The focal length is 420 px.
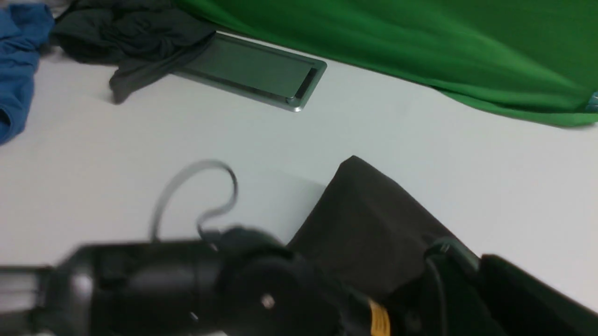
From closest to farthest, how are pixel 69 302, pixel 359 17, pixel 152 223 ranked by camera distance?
pixel 69 302, pixel 152 223, pixel 359 17

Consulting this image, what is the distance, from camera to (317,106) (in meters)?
0.640

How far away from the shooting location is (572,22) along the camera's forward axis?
0.510m

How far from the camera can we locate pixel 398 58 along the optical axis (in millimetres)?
645

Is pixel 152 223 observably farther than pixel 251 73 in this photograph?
No

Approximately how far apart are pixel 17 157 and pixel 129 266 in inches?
19.54

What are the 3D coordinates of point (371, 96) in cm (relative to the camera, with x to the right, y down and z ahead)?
(9.8, -12.2, 64.6)

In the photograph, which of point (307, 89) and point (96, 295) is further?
point (307, 89)

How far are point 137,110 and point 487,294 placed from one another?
64.7 cm

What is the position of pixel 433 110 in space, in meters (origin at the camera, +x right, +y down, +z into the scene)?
(0.185, -0.096, 0.624)

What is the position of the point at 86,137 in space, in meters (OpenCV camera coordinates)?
(-0.326, -0.056, 0.629)

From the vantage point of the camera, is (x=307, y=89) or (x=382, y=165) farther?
(x=307, y=89)

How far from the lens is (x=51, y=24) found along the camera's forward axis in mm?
710

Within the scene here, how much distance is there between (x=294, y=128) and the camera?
618mm

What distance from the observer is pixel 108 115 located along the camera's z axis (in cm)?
65.3

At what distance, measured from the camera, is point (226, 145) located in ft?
1.984

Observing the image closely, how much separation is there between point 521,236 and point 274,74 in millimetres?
425

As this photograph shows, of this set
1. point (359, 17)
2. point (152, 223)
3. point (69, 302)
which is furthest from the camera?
point (359, 17)

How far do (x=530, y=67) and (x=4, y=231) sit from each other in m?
0.724

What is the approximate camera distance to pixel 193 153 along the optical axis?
0.600 m

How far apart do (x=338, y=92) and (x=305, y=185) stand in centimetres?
17.7

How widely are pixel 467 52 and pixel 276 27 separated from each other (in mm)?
304

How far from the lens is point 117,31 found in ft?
2.272
